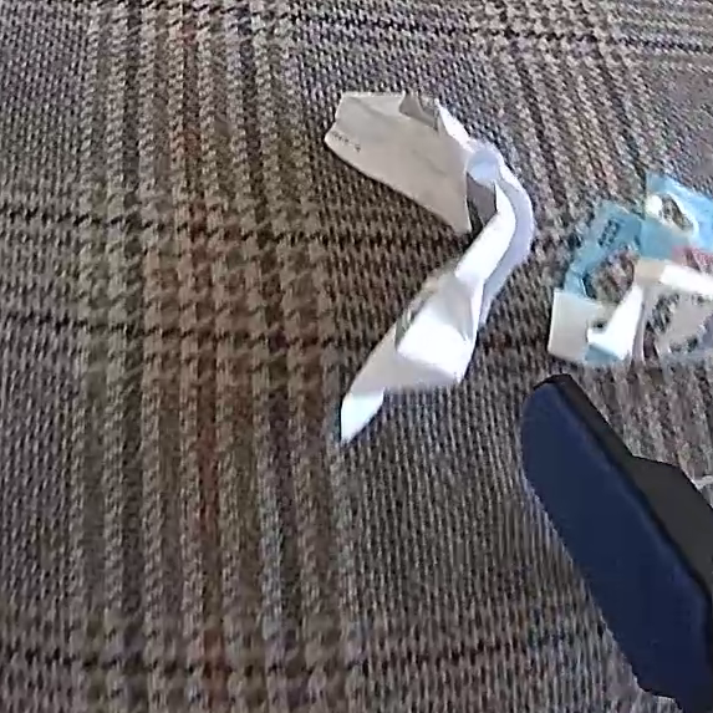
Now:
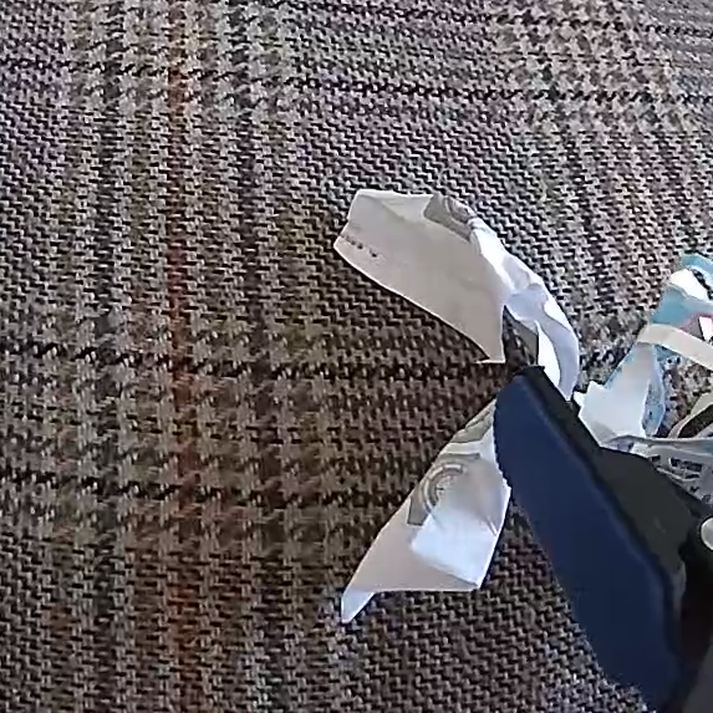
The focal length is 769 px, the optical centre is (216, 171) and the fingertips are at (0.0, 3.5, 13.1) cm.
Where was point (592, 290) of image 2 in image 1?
[546, 186]
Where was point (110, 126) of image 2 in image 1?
[134, 47]
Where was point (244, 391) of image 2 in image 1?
[251, 252]
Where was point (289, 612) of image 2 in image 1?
[295, 439]
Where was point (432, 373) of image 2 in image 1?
[409, 243]
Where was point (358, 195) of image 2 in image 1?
[344, 99]
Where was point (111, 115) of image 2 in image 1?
[134, 38]
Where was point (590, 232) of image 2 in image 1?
[542, 140]
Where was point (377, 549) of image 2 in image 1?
[367, 368]
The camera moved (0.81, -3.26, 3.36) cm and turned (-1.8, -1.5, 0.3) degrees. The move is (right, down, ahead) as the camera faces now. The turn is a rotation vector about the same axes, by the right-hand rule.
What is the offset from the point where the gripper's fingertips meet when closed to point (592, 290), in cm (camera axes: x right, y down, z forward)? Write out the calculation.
In image 1: (546, 186)
Lens distortion: too large to triangulate
Depth ≈ 17.3 cm
Right of the camera ≈ 9.4 cm
Down from the camera ≈ 3.0 cm
From the fingertips = (right, down, depth) - fingertips = (9.4, 3.0, 17.3) - (0.0, 3.5, 13.1) = (9.4, -0.5, 4.2) cm
Would closing now pinch that exact spot? no
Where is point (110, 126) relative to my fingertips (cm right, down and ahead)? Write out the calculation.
In image 1: (134, 47)
Lens distortion: small
Without the rotation = (134, 47) rotated by (1.8, 1.5, -0.3) degrees = (153, 23)
Disparity in y = 23 - 126 = -103 px
Pixels from centre = 23 - 171 = -148 px
Depth = (focal length * move down - pixels from centre * move ahead) / disparity = (769 * (-3.26) - (-148) * 3.36) / (-103) = (-2506.94 - (-497.28)) / (-103) = -2009.66 / (-103) = 19.5 cm
Right of the camera = (x - centre x) * depth / focal length = (110 - 216) * 19.5 / 769 = -2.7 cm
Down from the camera = (y - centre y) * depth / focal length = (126 - 171) * 19.5 / 769 = -1.1 cm
From the fingertips = (right, down, depth) - fingertips = (-2.7, -1.1, 19.5) - (0.0, 3.5, 13.1) = (-2.7, -4.6, 6.4) cm
Would closing now pinch that exact spot? no
